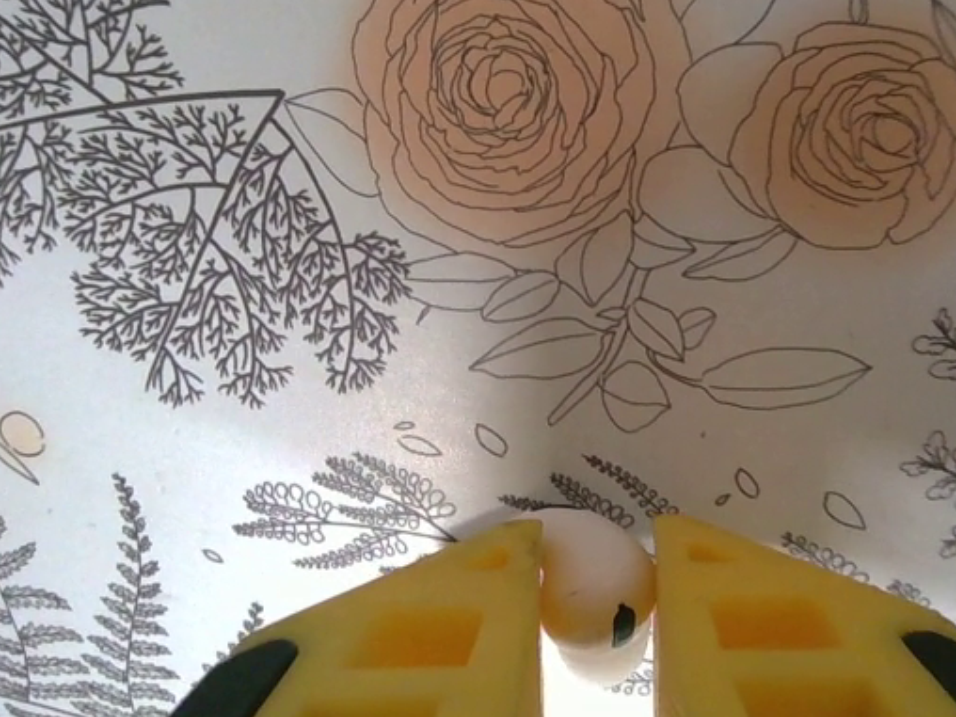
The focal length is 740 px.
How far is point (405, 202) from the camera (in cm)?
9.3
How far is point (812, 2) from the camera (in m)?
0.082
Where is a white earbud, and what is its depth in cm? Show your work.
Position in the image: (593, 576)
Opposite edges: (580, 511), (616, 682)
Apparent size = sqrt((616 - 580)**2 + (682 - 511)**2) = 175 px
Actual size ~ 2.3 cm
Depth = focal length * actual size / apparent size = 740 * 2.3 / 175 = 9.7 cm
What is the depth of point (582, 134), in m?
0.088
